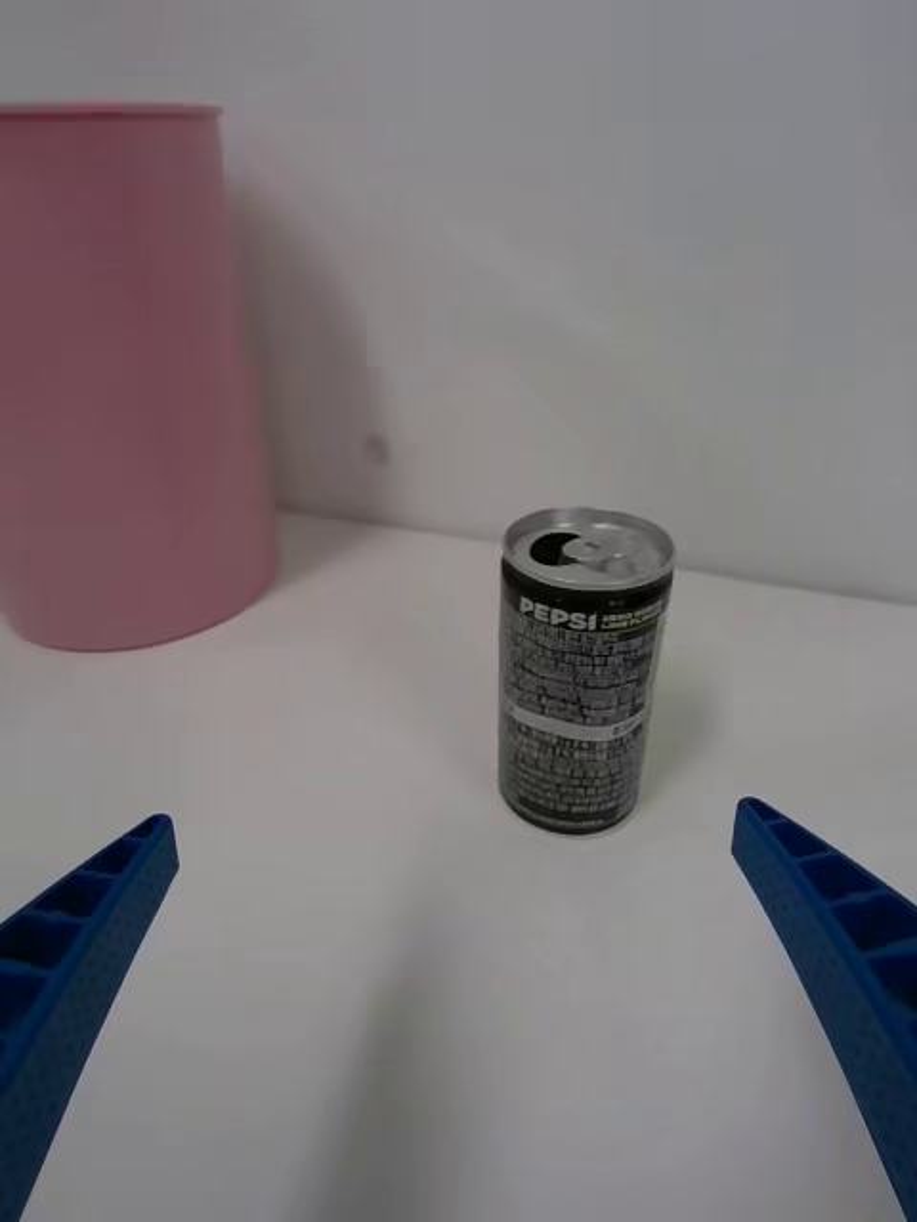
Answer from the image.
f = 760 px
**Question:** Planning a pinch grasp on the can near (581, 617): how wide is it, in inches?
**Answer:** Roughly 1.9 inches

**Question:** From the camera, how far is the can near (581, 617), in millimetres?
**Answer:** Roughly 212 millimetres

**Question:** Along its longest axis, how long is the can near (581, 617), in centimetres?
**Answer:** Roughly 10.9 centimetres

